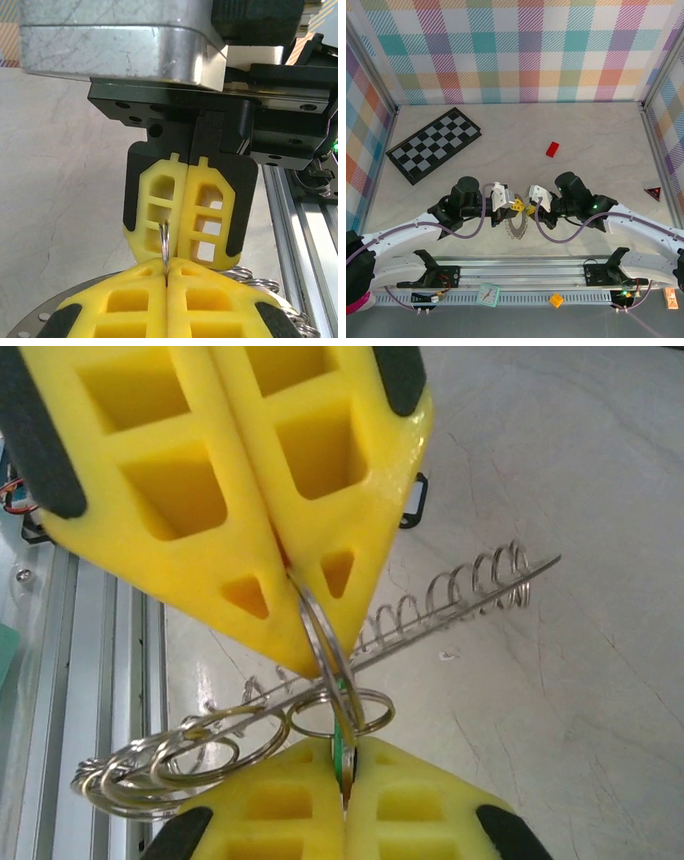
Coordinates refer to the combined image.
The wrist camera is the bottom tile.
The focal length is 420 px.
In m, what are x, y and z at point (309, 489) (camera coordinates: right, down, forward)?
(-0.004, -0.017, 0.063)

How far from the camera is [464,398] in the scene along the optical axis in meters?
0.341

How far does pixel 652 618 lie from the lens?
0.781ft

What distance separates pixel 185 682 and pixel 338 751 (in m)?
0.194

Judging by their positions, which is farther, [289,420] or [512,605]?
[512,605]

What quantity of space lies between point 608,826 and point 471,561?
0.155 metres

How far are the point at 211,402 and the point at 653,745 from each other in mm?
252

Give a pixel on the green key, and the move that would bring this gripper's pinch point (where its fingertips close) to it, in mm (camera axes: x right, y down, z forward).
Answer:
(340,751), offset (-1, -9, -17)

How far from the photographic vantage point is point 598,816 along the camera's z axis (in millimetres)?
195

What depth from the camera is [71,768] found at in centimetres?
23.0

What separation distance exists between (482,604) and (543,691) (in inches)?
2.27

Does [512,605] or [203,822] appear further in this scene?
[512,605]

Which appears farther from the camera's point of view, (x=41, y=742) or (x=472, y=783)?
(x=41, y=742)

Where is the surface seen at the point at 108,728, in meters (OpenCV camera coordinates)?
(-0.131, 0.071, 0.239)

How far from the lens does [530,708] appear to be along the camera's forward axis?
221mm

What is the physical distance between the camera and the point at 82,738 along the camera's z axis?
0.238m

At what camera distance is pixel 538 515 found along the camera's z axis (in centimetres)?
28.0

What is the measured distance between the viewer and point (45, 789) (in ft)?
0.742
